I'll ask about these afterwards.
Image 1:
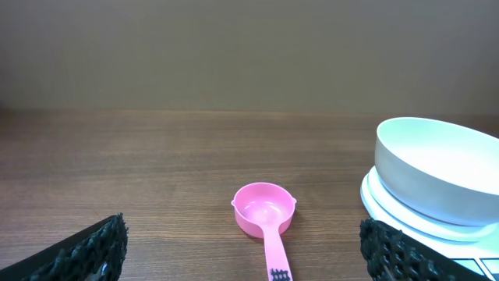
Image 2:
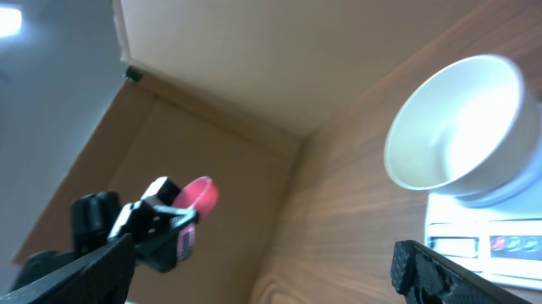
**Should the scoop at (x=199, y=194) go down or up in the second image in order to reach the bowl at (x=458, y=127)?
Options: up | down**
up

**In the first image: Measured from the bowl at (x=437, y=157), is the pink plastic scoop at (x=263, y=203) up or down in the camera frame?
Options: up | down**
down

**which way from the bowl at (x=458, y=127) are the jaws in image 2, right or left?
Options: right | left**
left

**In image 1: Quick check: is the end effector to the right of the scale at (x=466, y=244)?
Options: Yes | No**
No

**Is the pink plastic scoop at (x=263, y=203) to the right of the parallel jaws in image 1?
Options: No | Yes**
Yes

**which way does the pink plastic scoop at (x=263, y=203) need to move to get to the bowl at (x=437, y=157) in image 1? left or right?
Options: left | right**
right

